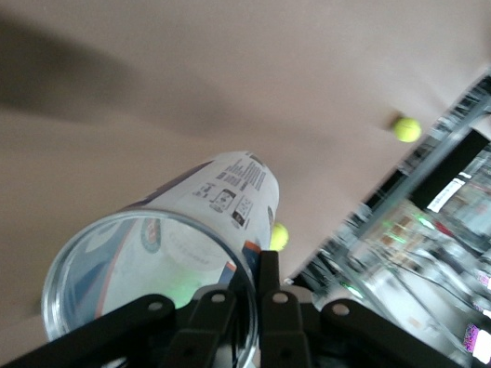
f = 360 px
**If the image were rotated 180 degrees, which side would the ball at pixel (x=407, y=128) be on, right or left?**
Left

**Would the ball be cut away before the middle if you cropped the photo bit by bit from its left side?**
No

